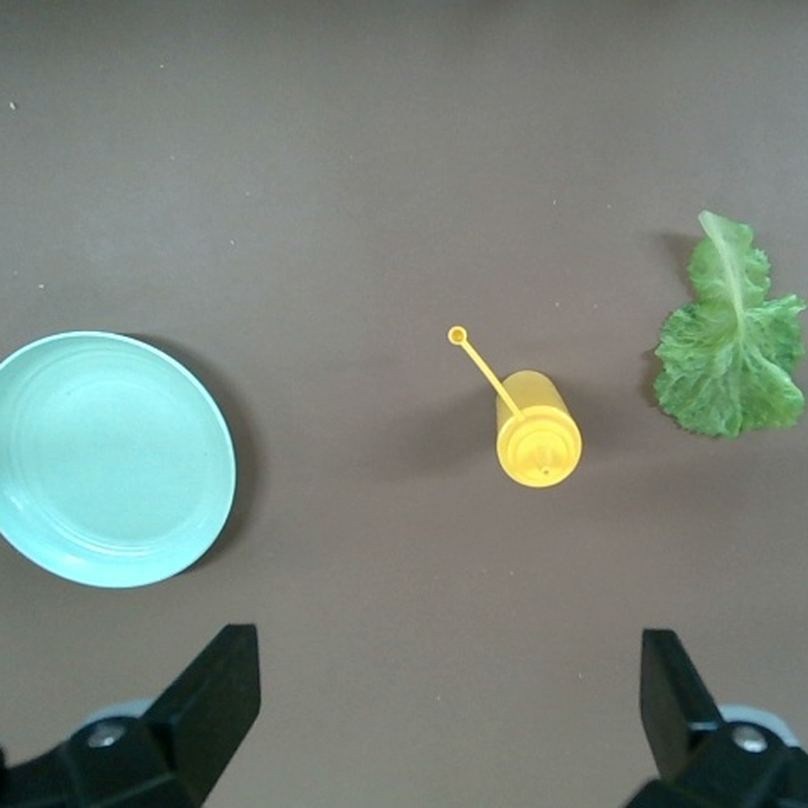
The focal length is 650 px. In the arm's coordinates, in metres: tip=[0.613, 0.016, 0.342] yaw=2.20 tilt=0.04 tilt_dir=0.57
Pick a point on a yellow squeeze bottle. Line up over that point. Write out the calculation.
Yellow squeeze bottle: at (537, 445)
Spot straight below the gripper: (481, 413)
Gap right in the image ≈ 0.033 m
Gap up in the image ≈ 0.007 m (measured parallel to the ground, though from here the point appears below the landing spot)
Image right, in the arm's axes = (cos(yaw), sin(yaw)) = (cos(2.20), sin(2.20)) = (-0.589, 0.808)
Image up, in the arm's axes = (-sin(yaw), cos(yaw)) = (-0.808, -0.589)
Move = gap right · image right + gap up · image up = 0.033 · (-0.589, 0.808) + 0.007 · (-0.808, -0.589) = (-0.025, 0.023) m
New position = tip + move = (0.613, 0.016) + (-0.025, 0.023) = (0.588, 0.039) m
Length of the move = √((-0.025)² + 0.023²) = 0.034 m
Lined up already (within 0.02 m)? 0.034 ≥ 0.02, so no
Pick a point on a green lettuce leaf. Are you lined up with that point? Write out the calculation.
Green lettuce leaf: at (728, 352)
Spot straight below the gripper: (481, 413)
Gap right in the image ≈ 0.181 m
Gap up in the image ≈ 0.046 m
Image right, in the arm's axes = (cos(yaw), sin(yaw)) = (cos(2.20), sin(2.20)) = (-0.589, 0.808)
Image up, in the arm's axes = (-sin(yaw), cos(yaw)) = (-0.808, -0.589)
Move = gap right · image right + gap up · image up = 0.181 · (-0.589, 0.808) + 0.046 · (-0.808, -0.589) = (-0.144, 0.119) m
New position = tip + move = (0.613, 0.016) + (-0.144, 0.119) = (0.469, 0.135) m
Length of the move = √((-0.144)² + 0.119²) = 0.187 m
Lined up (within 0.02 m)? 0.187 ≥ 0.02, so no
